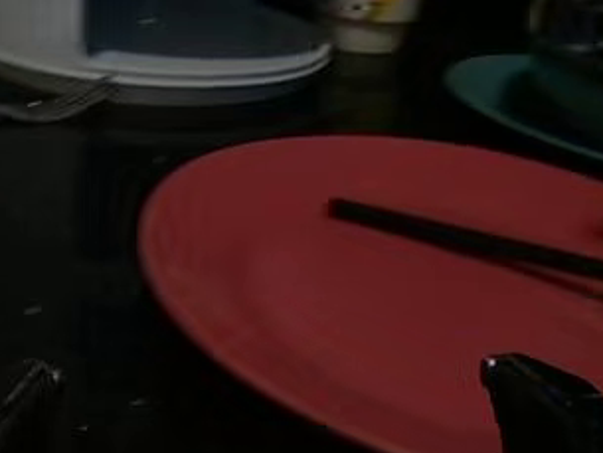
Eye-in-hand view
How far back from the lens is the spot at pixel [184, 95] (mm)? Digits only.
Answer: 424
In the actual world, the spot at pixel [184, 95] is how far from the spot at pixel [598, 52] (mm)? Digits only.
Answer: 203
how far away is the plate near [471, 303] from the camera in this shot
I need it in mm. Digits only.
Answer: 276
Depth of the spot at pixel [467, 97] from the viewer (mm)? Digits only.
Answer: 448
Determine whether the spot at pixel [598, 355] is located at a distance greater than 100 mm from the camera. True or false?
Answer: True
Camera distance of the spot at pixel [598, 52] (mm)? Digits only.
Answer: 394
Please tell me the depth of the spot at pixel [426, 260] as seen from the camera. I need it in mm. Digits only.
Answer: 299
